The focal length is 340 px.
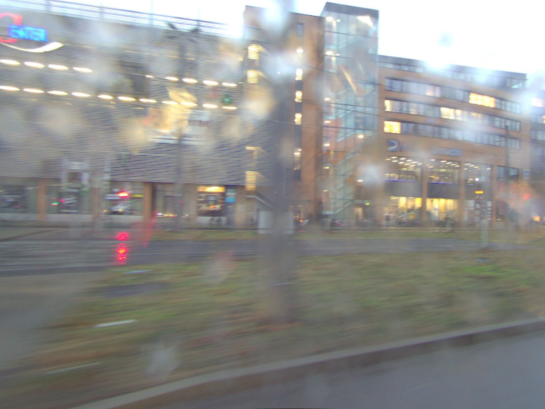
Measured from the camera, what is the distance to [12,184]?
3837 cm

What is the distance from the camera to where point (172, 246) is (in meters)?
12.5

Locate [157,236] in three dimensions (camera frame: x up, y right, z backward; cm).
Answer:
(-148, -559, -1681)

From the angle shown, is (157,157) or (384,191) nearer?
(157,157)

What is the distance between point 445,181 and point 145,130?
32428 mm

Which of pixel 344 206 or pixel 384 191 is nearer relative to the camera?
pixel 344 206

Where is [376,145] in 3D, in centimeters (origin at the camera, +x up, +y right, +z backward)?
(872, 1593, -5028)

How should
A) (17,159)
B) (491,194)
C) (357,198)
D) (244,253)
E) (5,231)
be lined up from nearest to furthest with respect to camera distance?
(244,253) < (5,231) < (17,159) < (357,198) < (491,194)

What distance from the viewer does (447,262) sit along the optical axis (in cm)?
924

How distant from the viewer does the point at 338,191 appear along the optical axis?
4739 cm

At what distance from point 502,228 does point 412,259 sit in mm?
26990

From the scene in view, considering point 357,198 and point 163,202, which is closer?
point 163,202

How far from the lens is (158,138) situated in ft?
131

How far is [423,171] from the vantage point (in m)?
51.8

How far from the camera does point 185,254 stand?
10.6 m

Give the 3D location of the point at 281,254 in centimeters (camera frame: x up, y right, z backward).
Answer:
(-59, 11, -412)

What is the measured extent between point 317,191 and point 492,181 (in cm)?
3265

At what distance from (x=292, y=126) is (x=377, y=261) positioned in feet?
21.4

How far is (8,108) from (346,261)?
43096mm

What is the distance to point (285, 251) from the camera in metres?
4.06

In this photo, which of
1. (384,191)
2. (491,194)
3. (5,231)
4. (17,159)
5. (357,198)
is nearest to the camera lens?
(5,231)

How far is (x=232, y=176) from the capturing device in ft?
135

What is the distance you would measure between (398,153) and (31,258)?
5041 cm
